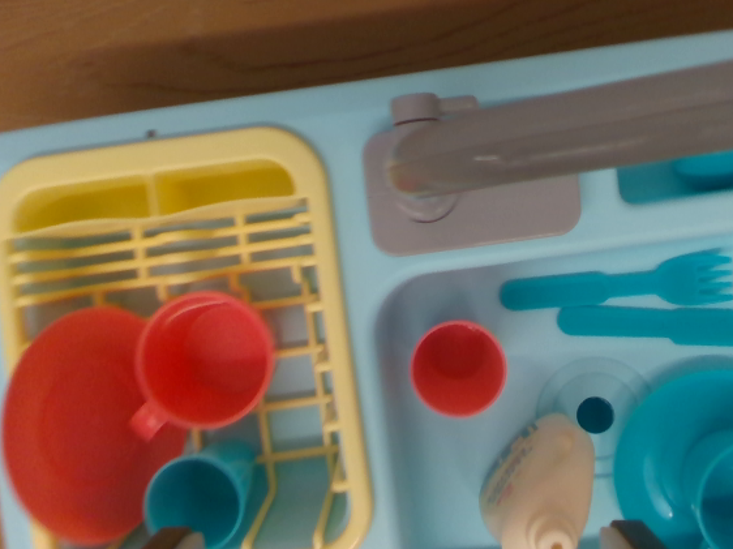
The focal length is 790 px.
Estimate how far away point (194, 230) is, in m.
0.35
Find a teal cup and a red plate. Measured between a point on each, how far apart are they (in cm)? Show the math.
Teal cup: at (198, 493), depth ≈ 36.7 cm
Red plate: at (80, 467), depth ≈ 33.5 cm
Offset in the image plane ≈ 4.5 cm
Depth offset = 36.7 − 33.5 = 3.2 cm
Total distance = √(offset in the image plane² + depth offset²) = √(4.5² + 3.2²) = 5.5 cm
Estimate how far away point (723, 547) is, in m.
0.35
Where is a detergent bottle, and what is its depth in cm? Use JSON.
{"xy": [535, 500], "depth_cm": 31.3}
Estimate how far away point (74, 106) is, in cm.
43.8
